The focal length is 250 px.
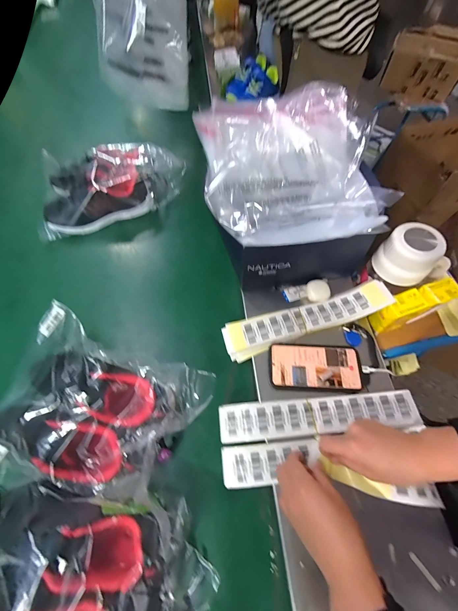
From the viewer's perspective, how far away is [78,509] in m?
0.335

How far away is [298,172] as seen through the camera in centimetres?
55.5

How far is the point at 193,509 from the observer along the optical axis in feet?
1.288

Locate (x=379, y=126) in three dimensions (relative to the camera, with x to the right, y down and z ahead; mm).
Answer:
(976, -1157, 1647)

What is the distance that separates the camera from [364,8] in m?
0.553

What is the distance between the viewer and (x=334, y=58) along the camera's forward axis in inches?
24.40

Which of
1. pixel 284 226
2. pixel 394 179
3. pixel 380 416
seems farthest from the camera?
pixel 394 179

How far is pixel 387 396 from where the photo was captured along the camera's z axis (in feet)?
1.371

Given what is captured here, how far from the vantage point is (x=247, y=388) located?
46.5 cm

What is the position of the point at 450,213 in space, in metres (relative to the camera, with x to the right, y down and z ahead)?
(0.917, -0.380, 1.051)

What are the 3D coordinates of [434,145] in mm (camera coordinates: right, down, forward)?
(938, -729, 1162)

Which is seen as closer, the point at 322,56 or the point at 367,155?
the point at 322,56

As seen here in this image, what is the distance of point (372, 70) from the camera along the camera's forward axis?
0.713 m

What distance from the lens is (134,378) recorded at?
417mm

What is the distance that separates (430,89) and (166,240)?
147.1 cm

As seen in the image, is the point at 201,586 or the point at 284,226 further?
the point at 284,226

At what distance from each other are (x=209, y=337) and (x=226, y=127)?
44.5 centimetres

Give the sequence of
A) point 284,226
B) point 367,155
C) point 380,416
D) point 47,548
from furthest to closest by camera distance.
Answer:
point 367,155
point 284,226
point 380,416
point 47,548

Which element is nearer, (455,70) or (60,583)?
(60,583)

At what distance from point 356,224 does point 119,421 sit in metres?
0.521

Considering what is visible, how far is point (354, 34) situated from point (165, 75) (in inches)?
18.95

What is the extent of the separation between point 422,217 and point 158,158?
1123mm

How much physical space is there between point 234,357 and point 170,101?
79.5 cm
